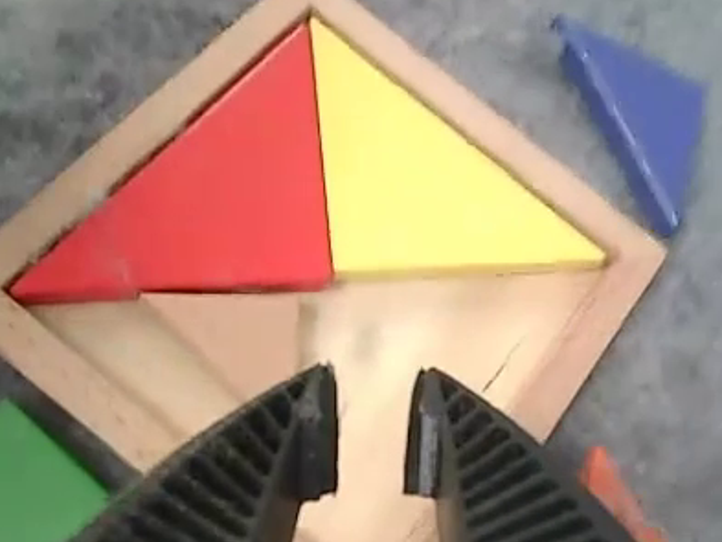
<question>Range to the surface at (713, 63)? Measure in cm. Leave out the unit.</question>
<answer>24.3</answer>
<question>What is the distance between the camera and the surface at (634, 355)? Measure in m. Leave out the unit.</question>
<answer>0.206</answer>
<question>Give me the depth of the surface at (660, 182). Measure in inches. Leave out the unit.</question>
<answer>8.5</answer>
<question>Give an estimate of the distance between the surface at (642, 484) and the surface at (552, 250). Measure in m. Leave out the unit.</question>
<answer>0.059</answer>
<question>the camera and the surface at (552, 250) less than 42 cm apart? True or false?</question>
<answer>True</answer>
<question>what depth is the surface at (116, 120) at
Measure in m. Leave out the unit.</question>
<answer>0.203</answer>
